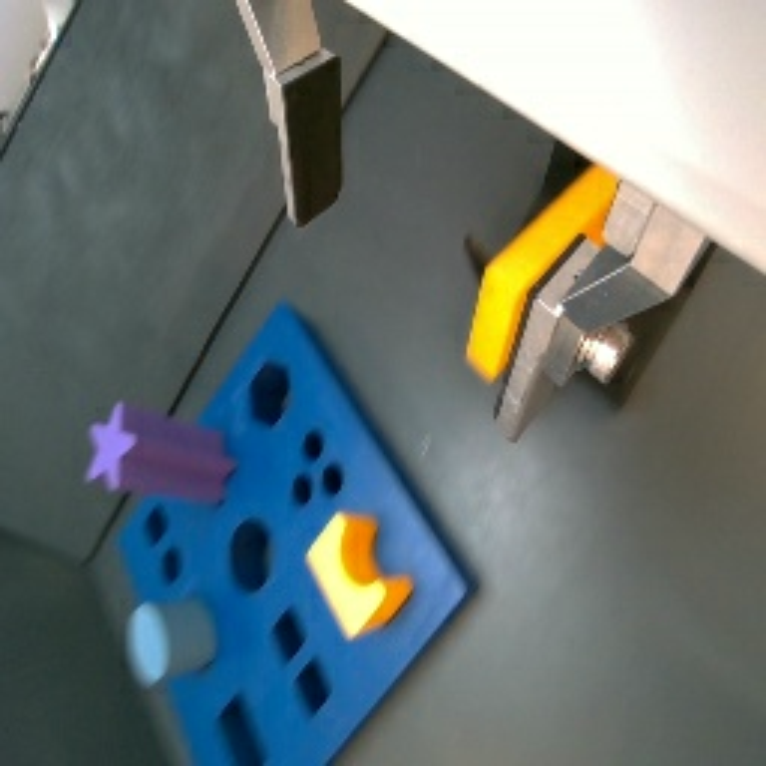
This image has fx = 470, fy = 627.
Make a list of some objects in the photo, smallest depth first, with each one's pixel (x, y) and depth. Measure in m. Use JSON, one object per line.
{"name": "yellow arch block", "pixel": [581, 210], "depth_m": 0.263}
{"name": "yellow arch block", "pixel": [360, 599], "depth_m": 0.272}
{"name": "purple star block", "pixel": [145, 453], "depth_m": 0.307}
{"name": "blue shape sorting board", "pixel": [279, 686], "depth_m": 0.337}

